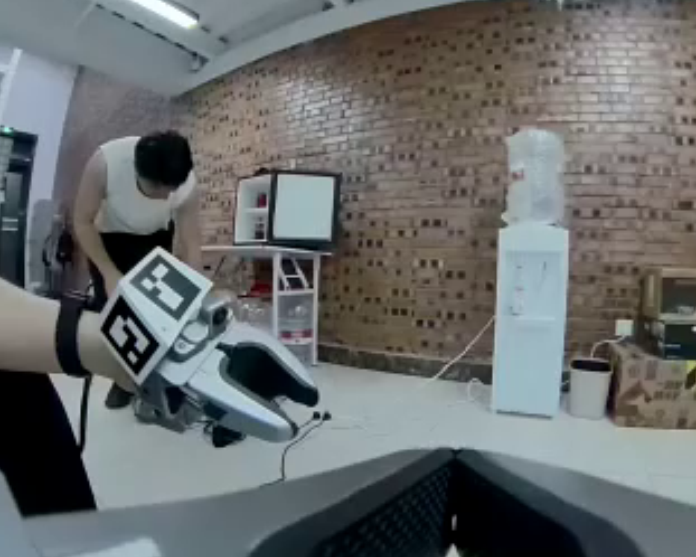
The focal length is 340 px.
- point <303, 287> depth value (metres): 2.19
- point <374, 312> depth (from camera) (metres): 2.14
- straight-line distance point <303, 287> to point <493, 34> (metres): 1.99
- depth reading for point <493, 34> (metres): 1.70
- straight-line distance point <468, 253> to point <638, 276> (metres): 0.95
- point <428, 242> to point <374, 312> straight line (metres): 0.56
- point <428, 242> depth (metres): 1.94
